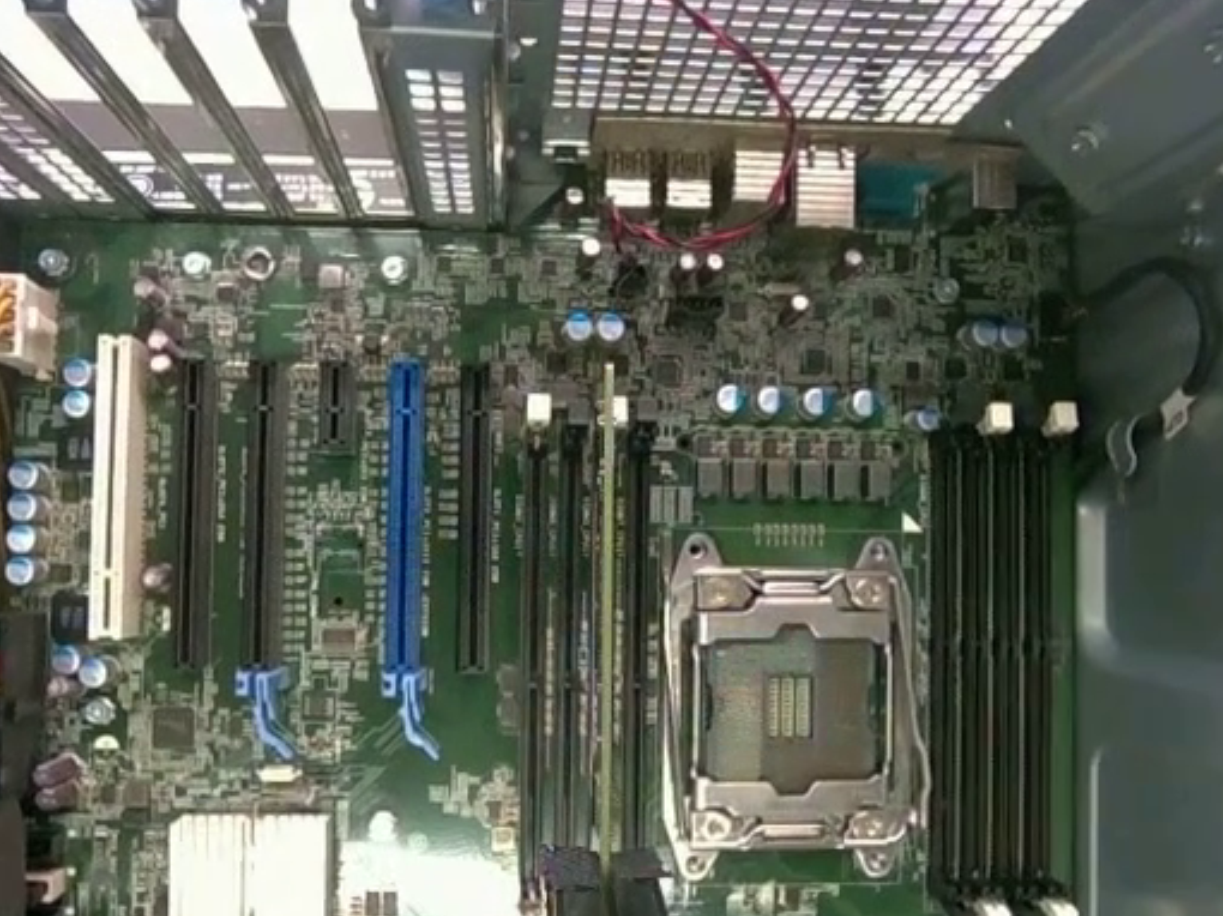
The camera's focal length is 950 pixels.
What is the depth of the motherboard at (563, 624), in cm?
28.7
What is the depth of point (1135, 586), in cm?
27.3
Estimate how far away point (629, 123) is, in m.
0.26
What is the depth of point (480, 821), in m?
0.28
